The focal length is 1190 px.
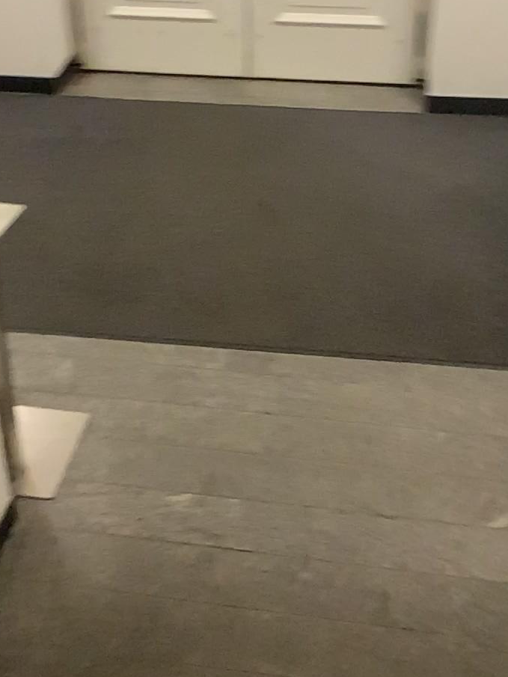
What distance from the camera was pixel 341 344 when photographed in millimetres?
4240

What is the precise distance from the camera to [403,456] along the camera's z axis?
12.4 ft

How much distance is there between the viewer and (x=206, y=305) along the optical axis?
445cm

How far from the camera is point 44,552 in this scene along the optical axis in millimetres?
3451

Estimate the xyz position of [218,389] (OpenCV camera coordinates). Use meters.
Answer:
(-0.12, 0.17, 4.07)

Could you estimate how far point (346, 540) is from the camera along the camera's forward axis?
11.5 feet

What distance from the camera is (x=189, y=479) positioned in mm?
3717

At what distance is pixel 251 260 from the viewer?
4710mm

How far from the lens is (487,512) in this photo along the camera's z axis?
3588mm

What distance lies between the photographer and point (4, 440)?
11.7 feet
